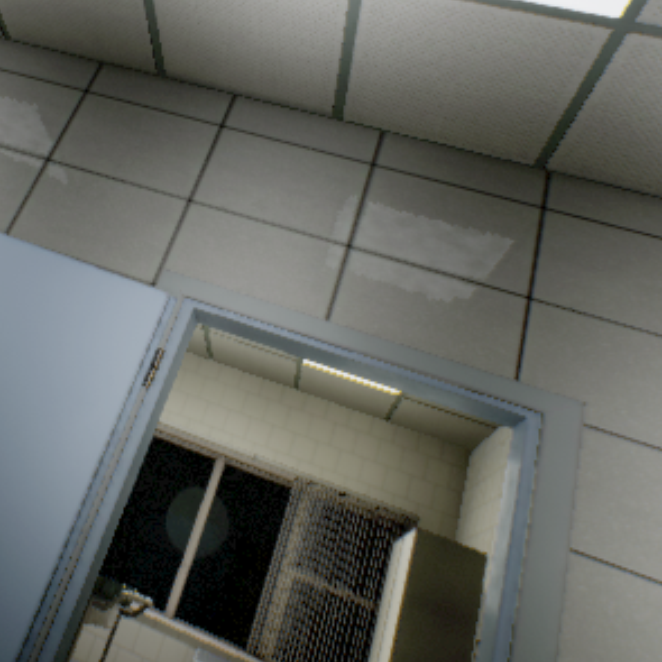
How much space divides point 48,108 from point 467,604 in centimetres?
501

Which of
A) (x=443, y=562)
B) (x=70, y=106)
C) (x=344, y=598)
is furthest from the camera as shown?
(x=344, y=598)

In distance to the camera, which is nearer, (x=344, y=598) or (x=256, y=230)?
(x=256, y=230)

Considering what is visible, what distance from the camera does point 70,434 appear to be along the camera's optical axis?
2951 millimetres

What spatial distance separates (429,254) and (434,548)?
3.70 metres

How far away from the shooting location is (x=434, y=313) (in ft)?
11.2

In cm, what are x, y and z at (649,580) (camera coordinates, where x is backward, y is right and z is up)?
(-314, 110, -85)

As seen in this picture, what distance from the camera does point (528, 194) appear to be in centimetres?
369

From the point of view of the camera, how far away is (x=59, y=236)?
3.37m

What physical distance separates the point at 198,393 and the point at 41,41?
16.9 ft

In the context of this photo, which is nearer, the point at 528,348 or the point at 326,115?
the point at 528,348

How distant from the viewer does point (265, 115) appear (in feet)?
12.2

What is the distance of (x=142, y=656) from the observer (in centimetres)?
738

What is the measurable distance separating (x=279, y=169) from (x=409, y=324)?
1.00 meters

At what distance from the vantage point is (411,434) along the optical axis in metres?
8.40

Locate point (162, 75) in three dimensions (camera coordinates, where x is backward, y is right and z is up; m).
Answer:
(-3.74, -0.93, 1.42)

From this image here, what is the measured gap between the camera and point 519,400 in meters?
3.30

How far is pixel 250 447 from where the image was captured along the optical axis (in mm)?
8148

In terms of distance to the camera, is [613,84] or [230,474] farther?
[230,474]

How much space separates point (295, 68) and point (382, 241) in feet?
3.11

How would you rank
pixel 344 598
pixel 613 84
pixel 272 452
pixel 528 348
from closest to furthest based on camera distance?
pixel 613 84
pixel 528 348
pixel 344 598
pixel 272 452

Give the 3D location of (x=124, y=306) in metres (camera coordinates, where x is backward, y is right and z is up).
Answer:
(-3.16, -0.93, 0.11)

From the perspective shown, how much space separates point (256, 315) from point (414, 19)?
4.79 feet
